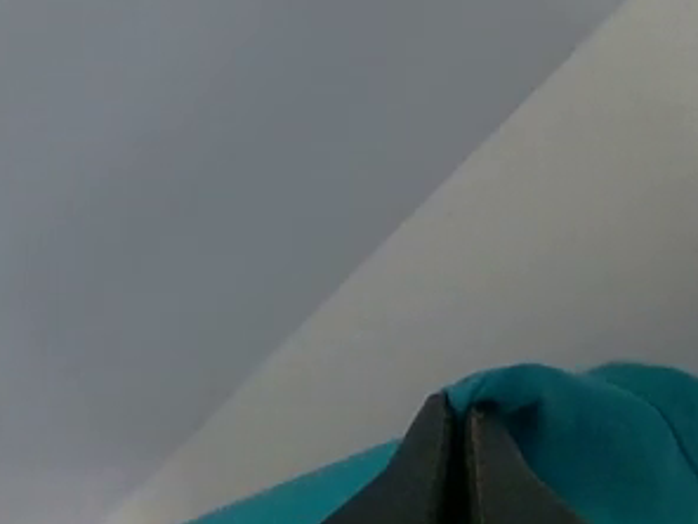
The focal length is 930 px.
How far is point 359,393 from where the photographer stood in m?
0.71

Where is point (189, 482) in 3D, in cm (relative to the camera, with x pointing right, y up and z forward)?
(-13.5, -19.0, 81.0)

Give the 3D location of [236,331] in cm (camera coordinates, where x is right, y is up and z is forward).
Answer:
(-8.0, -5.1, 68.5)

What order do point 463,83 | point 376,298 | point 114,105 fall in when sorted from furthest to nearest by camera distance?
point 376,298, point 463,83, point 114,105

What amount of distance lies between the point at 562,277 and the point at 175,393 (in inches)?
12.24

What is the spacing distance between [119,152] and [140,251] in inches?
3.39

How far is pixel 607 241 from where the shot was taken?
1.930 ft

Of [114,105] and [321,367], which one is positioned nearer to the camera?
[114,105]

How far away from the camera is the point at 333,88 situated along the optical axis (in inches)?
20.89

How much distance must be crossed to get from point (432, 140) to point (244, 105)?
0.14m

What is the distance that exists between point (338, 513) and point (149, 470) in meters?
0.75

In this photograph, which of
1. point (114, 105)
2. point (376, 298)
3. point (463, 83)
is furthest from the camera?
point (376, 298)

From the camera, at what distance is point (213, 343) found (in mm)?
688

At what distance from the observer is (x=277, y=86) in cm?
51.3

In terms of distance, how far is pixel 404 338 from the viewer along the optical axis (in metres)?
0.69

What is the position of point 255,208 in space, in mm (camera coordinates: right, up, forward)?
(-56, 33, 587)

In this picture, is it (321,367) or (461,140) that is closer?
(461,140)

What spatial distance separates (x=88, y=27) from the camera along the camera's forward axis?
0.44 meters

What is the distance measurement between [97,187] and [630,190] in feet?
1.06

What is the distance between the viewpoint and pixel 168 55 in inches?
18.58

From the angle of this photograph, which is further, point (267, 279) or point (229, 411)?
point (229, 411)

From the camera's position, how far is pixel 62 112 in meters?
0.48

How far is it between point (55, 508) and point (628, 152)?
0.55 meters
